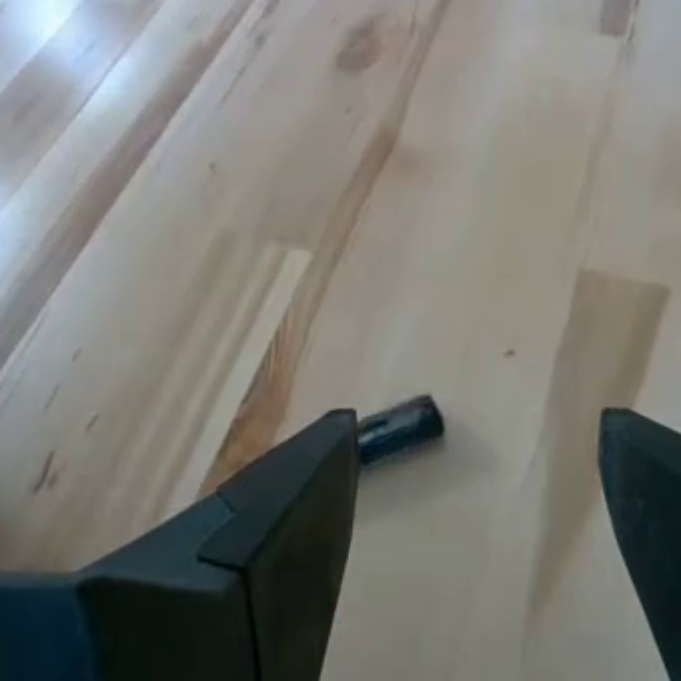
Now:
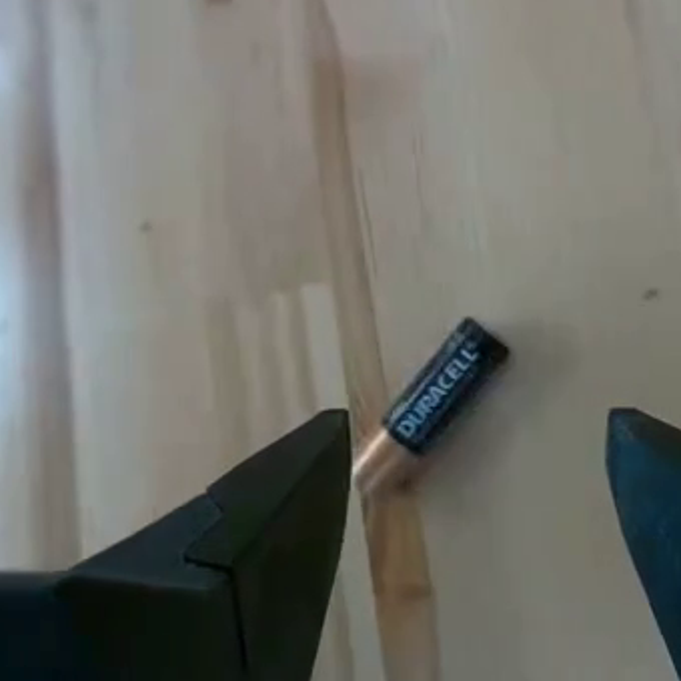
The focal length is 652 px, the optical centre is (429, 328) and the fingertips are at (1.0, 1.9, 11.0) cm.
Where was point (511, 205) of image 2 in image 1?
[451, 266]
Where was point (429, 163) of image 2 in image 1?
[416, 219]
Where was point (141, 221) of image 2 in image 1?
[212, 160]
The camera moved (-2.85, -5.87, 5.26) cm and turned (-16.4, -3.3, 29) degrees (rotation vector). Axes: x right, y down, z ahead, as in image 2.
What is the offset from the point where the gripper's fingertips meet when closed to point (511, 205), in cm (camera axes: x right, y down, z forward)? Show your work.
Match in image 1: (451, 266)
Lens distortion: small
Corrected for the turn = (451, 266) rotated by (16.4, 3.3, -29) degrees = (406, 62)
Parallax in y = 62 − 205 = -143 px
Pixels from centre = 62 − 328 = -266 px
Depth = (focal length × move down − pixels from centre × move ahead) / parallax = (652 × (-5.87) − (-266) × 5.26) / (-143) = (-3827.24 − (-1399.16)) / (-143) = -2428.08 / (-143) = 17.0 cm
Right of the camera = (x − centre x) × depth / focal length = (511 − 429) × 17.0 / 652 = 2.1 cm
Down from the camera = (y − centre y) × depth / focal length = (205 − 328) × 17.0 / 652 = -3.2 cm
Offset = (right, down, depth) − fingertips = (2.1, -3.2, 17.0) − (1.0, 1.9, 11.0) = (1.1, -5.1, 6.0) cm
Between the fingers? no
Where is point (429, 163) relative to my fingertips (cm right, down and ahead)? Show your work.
Match in image 1: (416, 219)
Lens distortion: small
Corrected for the turn = (416, 219) rotated by (16.4, 3.3, -29) degrees = (348, 34)
Parallax in y = 34 − 163 = -129 px
Pixels from centre = 34 − 328 = -294 px
Depth = (focal length × move down − pixels from centre × move ahead) / parallax = (652 × (-5.87) − (-294) × 5.26) / (-129) = (-3827.24 − (-1546.44)) / (-129) = -2280.8 / (-129) = 17.7 cm
Right of the camera = (x − centre x) × depth / focal length = (429 − 429) × 17.7 / 652 = 0.0 cm
Down from the camera = (y − centre y) × depth / focal length = (163 − 328) × 17.7 / 652 = -4.5 cm
Offset = (right, down, depth) − fingertips = (0.0, -4.5, 17.7) − (1.0, 1.9, 11.0) = (-1.0, -6.4, 6.7) cm
Between the fingers? no
